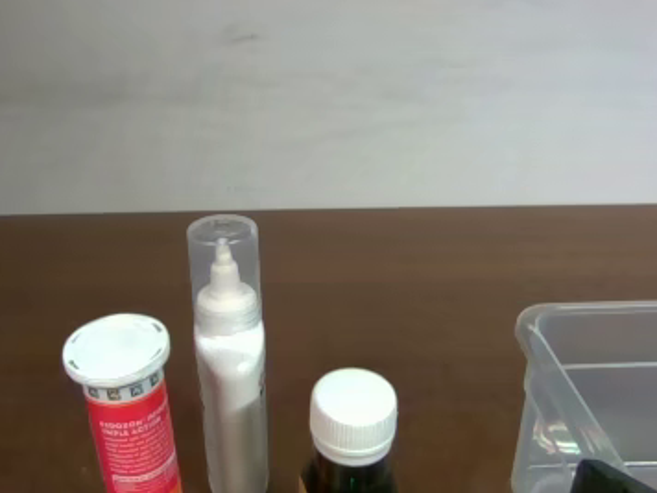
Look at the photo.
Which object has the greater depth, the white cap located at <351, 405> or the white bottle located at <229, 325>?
the white bottle
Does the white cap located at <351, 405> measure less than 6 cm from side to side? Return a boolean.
true
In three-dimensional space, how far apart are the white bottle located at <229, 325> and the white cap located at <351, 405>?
~7.4 cm
